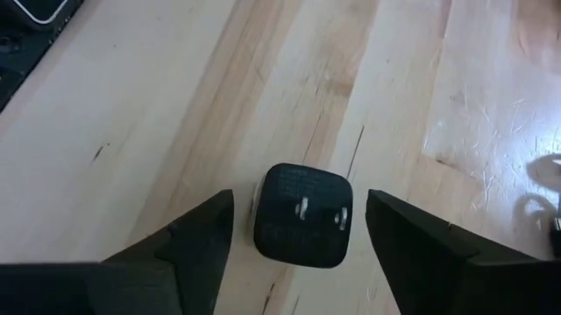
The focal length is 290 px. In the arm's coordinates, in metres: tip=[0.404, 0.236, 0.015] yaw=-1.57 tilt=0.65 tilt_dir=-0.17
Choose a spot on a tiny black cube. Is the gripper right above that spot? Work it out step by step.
Tiny black cube: pixel (293, 188)
Spot straight below the gripper: (307, 205)
Offset right in the image ≈ -0.007 m
Offset up in the image ≈ 0.005 m
Image right, in the arm's axes = (cos(yaw), sin(yaw)) = (cos(-1.57), sin(-1.57)) = (0.001, -1.000)
Image up, in the arm's axes = (-sin(yaw), cos(yaw)) = (1.000, 0.001)
Move = offset right * image right + offset up * image up = -0.007 * (0.001, -1.000) + 0.005 * (1.000, 0.001) = (0.005, 0.007) m
Target = tip + move = (0.404, 0.236) + (0.005, 0.007) = (0.409, 0.243) m
Distance to move = sqrt(0.005^2 + 0.007^2) = 0.009 m
Lined up (within 0.02 m)? 0.009 < 0.02, so yes
